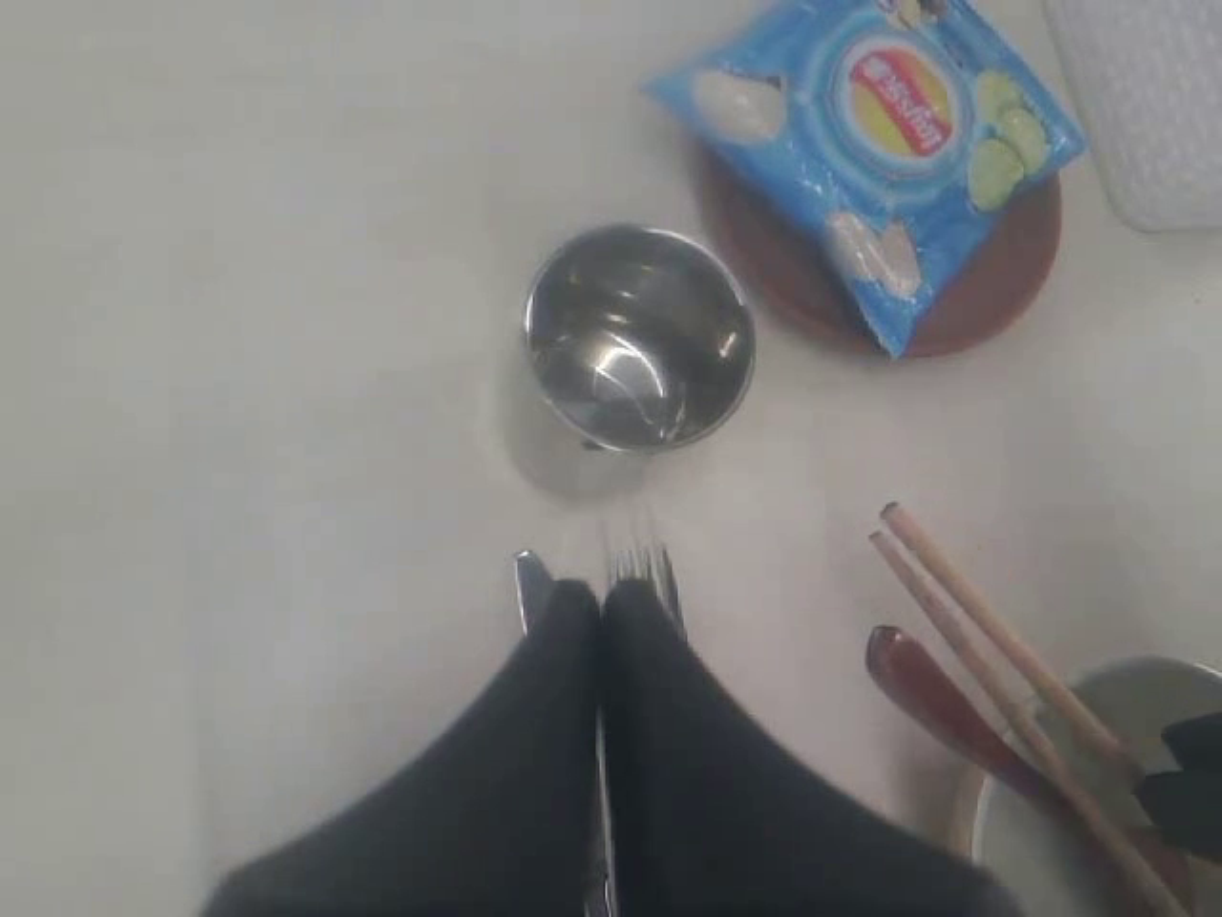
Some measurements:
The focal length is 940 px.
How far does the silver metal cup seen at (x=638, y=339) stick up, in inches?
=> Approximately 3.0 inches
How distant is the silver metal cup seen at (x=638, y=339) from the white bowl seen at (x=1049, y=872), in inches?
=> Approximately 9.0 inches
